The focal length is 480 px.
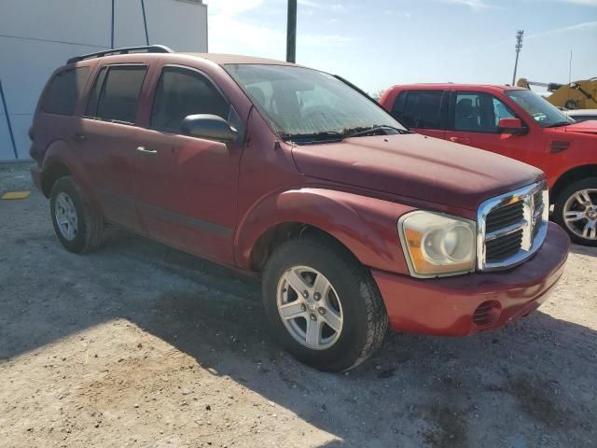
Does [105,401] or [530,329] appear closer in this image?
[105,401]

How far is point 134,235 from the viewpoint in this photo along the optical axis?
17.2 ft

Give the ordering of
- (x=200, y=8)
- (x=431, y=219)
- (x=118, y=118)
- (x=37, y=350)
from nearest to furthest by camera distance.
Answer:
1. (x=431, y=219)
2. (x=37, y=350)
3. (x=118, y=118)
4. (x=200, y=8)

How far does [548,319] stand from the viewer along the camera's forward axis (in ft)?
11.8

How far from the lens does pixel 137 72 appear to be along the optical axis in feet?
12.5

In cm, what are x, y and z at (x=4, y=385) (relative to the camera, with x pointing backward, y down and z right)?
(-263, 88, -162)

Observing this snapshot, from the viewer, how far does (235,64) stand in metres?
3.34

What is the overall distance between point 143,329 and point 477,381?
7.09 ft

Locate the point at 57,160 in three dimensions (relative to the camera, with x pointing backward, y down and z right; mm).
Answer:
(-4422, -591, -2229)

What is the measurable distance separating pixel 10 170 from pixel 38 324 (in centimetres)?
749

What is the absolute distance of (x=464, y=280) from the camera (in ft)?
7.69

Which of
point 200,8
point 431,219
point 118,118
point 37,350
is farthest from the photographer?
point 200,8

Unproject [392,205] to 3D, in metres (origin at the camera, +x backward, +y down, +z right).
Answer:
(-2.39, -0.09, 0.47)

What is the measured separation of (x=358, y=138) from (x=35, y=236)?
13.1 feet

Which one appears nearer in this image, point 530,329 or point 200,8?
point 530,329

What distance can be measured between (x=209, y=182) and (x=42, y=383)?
150cm

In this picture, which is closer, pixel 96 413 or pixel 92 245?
pixel 96 413

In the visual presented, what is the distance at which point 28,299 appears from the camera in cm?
369

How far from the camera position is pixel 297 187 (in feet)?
8.86

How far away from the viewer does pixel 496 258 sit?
2537 mm

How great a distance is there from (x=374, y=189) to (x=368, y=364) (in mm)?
1128

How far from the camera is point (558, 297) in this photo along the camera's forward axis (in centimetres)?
402

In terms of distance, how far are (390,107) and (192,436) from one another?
214 inches
